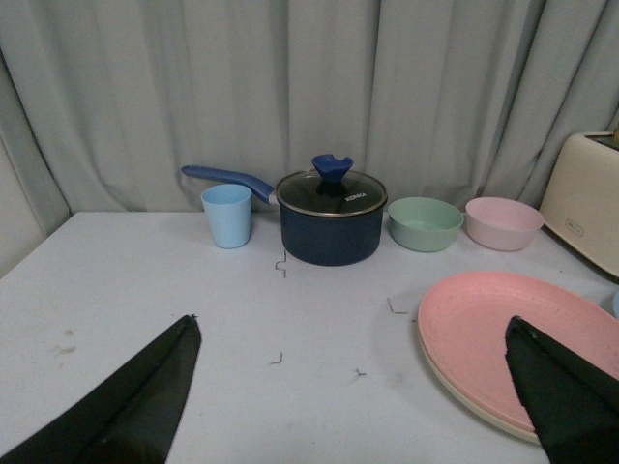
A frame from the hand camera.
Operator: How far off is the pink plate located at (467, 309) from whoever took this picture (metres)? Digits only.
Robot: 0.474
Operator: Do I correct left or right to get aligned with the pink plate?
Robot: right
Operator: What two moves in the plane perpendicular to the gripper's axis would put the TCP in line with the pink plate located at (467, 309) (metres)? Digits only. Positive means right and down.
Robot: [0.187, 0.245]
